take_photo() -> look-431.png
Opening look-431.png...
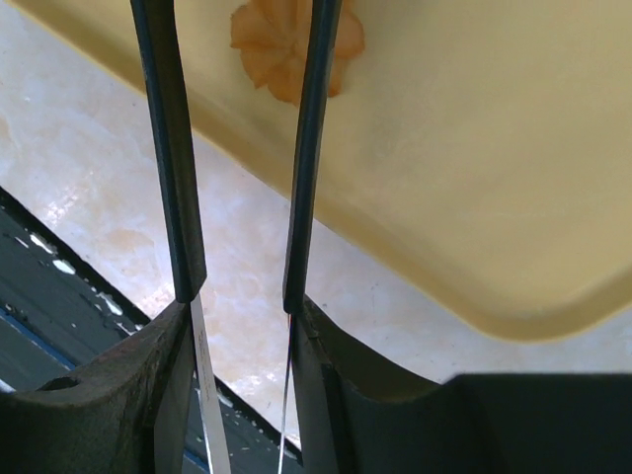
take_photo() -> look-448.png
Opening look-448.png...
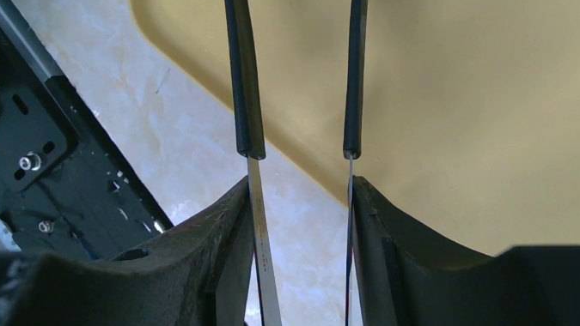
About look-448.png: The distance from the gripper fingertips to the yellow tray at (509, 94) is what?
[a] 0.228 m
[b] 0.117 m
[b]
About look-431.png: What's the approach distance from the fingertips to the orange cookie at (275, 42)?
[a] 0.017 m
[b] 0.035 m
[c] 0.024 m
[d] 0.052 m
[d]
